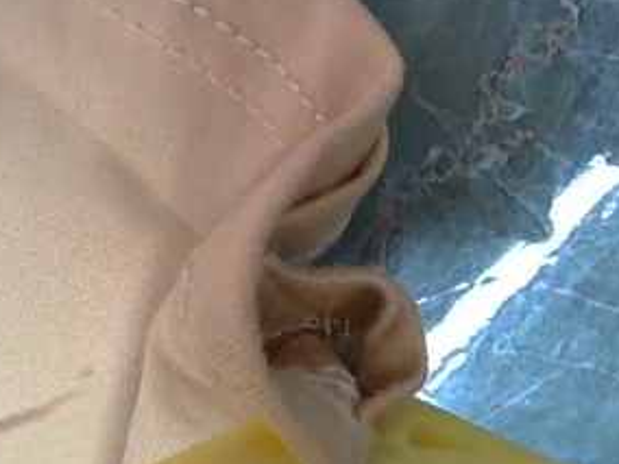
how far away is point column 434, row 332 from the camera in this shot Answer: 116 millimetres
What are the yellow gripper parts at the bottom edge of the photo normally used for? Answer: They are used for gripping and holding things.
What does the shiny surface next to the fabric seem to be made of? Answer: Marble or marble-look stone
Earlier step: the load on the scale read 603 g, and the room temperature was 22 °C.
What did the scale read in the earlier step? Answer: The scale read 603 g.
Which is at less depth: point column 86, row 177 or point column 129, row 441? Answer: Point column 86, row 177
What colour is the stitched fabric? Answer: Light tan or peach
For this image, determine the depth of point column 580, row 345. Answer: 113 millimetres
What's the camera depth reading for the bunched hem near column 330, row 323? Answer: 100 millimetres
